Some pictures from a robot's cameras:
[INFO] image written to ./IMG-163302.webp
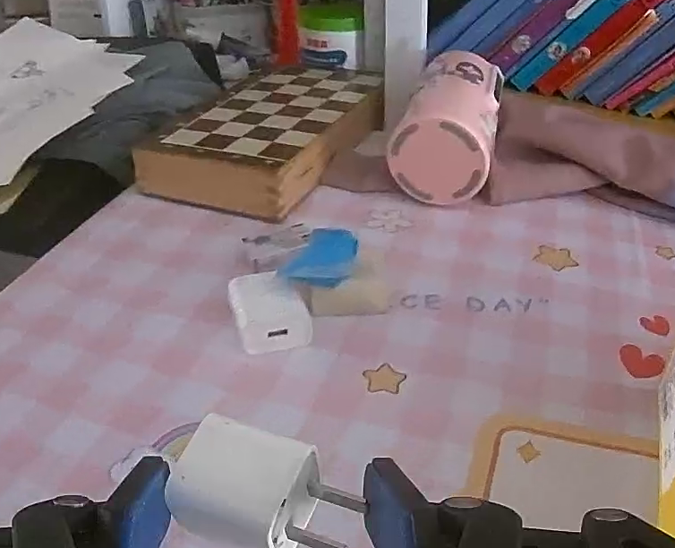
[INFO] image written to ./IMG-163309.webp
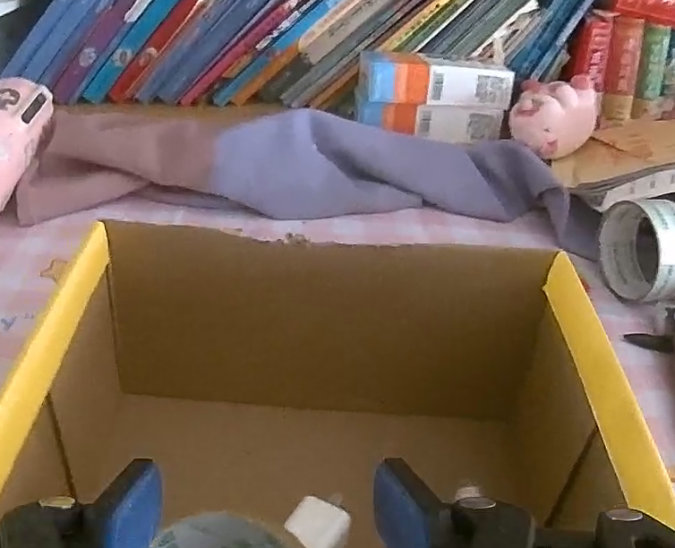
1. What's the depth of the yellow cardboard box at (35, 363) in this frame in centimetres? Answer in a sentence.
The yellow cardboard box at (35, 363) sits 23.9 centimetres from the camera.
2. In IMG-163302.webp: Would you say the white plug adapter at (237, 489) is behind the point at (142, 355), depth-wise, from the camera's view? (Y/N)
N
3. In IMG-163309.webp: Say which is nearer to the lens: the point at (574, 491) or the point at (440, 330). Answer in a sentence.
Out of the point at (574, 491) and the point at (440, 330), closest to the camera is the point at (574, 491).
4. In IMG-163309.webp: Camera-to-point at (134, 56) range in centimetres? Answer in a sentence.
The camera sees the point at (134, 56) at a depth of 67.0 centimetres.
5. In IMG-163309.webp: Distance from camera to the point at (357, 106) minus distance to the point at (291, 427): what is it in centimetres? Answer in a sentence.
Taking the point at (291, 427) as the reference, the point at (357, 106) is farther away by 28.1 centimetres.
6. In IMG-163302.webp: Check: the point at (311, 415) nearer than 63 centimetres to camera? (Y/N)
Y
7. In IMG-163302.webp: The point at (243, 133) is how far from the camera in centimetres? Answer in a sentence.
Judging by eye, the point at (243, 133) is 58.6 centimetres from the camera.
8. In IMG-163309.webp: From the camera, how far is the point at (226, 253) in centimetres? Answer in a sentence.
The point at (226, 253) is at a depth of 33.1 centimetres.
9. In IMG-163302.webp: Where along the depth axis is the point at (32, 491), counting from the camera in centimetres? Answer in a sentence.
Seen from the camera, the point at (32, 491) lies at a depth of 32.0 centimetres.
